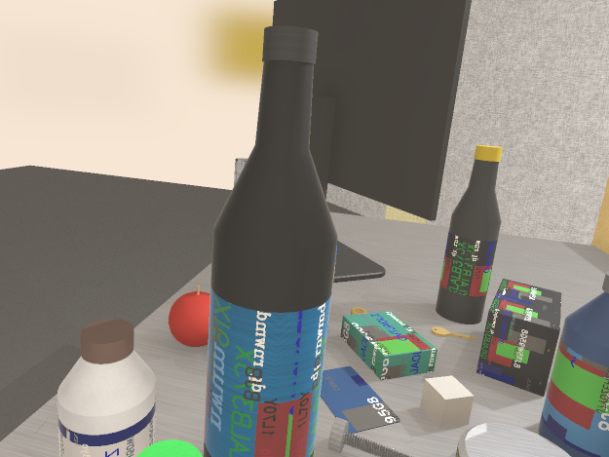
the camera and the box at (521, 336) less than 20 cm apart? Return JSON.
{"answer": false}

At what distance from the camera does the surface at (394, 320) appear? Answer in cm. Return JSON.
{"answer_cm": 52.3}

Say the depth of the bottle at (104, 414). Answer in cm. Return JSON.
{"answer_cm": 24.3}

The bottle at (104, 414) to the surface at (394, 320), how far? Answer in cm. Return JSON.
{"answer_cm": 35.4}

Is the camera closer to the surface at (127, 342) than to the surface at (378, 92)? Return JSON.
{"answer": true}

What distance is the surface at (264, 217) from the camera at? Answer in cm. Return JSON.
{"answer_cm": 23.4}

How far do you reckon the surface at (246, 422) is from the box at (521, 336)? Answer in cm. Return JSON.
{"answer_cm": 31.7}

